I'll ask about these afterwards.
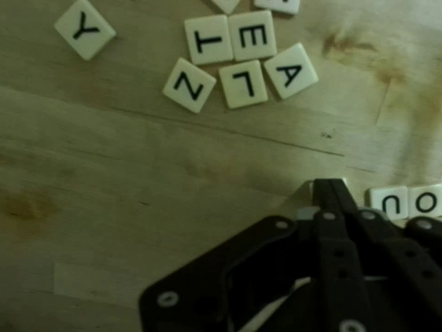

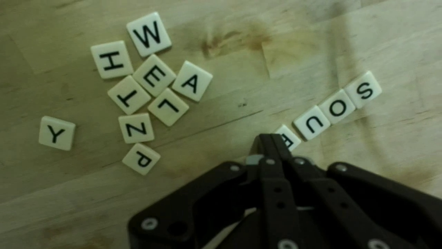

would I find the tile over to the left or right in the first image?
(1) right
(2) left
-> 1
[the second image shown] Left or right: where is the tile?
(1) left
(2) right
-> 1
